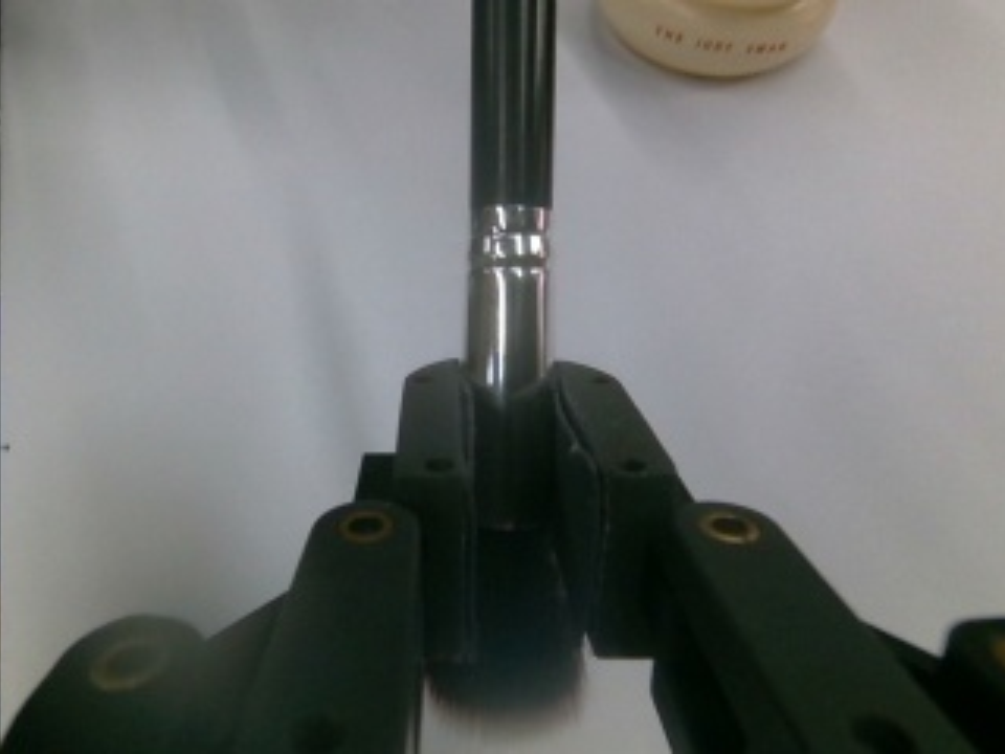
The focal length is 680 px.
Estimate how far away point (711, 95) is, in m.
0.286
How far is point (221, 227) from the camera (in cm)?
25.6
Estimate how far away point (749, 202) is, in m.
0.258
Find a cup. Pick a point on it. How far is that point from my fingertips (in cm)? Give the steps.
Where the fingertips would meet: at (498, 427), depth ≈ 11.2 cm
Cup: at (720, 32), depth ≈ 26.6 cm
Ahead = object depth - fingertip depth = 26.6 - 11.2 = 15.4 cm
Right of the fingertips ≈ 10.0 cm
Down from the fingertips ≈ -14.4 cm
Total distance = √(ahead² + right² + down²) = √(15.4² + 10.0² + (-14.4)²) = 23.3 cm
